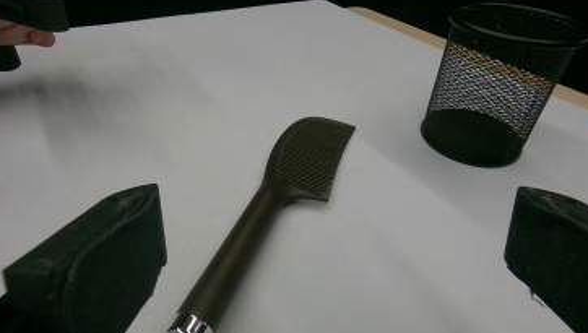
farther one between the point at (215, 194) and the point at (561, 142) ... point at (561, 142)
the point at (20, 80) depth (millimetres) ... 363
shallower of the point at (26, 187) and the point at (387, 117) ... point at (26, 187)
